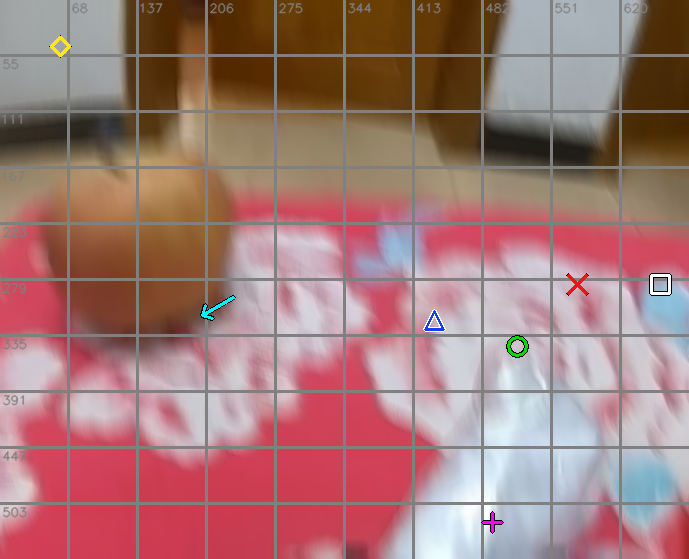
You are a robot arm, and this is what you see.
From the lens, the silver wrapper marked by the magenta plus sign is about eleven centimetres away.
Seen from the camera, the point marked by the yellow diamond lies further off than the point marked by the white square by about one hundred twenty-three centimetres.
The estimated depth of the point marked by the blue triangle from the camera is twenty-three centimetres.
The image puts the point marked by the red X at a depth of twenty-six centimetres.
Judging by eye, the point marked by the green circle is twenty-two centimetres from the camera.
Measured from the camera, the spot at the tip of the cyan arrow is twenty-three centimetres away.
